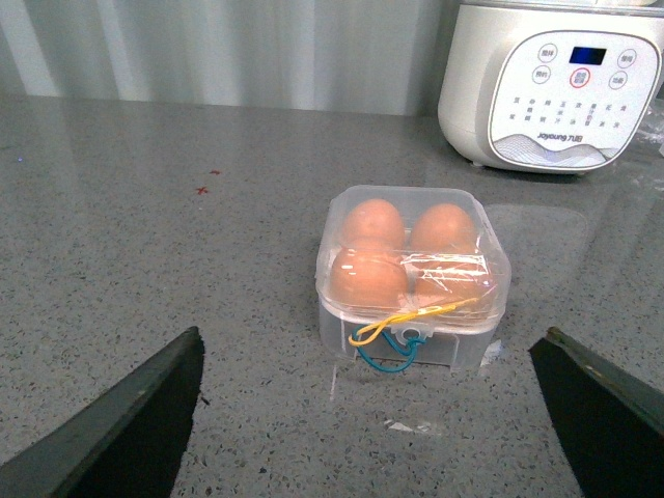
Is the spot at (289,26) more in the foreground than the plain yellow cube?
Not in this picture
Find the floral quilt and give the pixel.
Not in this picture
